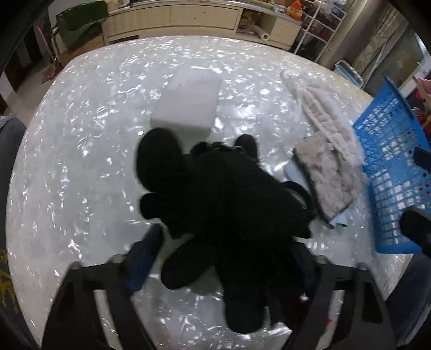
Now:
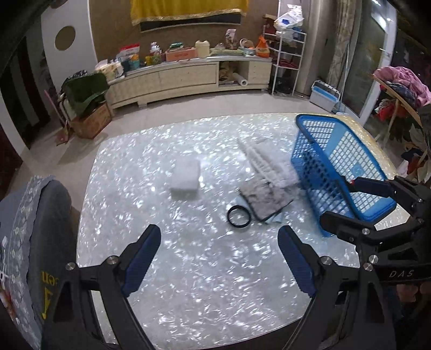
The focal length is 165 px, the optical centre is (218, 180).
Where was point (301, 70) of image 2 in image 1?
[329, 45]
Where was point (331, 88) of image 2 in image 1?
[356, 73]
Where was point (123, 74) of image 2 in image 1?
[128, 5]
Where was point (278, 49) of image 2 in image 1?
[312, 16]
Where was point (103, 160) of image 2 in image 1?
[63, 81]
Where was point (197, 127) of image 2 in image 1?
[217, 44]
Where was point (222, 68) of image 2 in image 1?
[244, 17]
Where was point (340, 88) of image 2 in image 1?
[364, 76]
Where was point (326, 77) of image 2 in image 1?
[353, 61]
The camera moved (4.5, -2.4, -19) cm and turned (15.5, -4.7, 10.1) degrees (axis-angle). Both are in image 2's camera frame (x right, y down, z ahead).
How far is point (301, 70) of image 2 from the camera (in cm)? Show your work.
Same point in image 1: (329, 45)
Lens distortion: too large to triangulate
Depth ≈ 146.4 cm
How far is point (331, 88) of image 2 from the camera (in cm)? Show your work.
Same point in image 1: (356, 73)
Lens distortion: too large to triangulate
Depth ≈ 143.9 cm
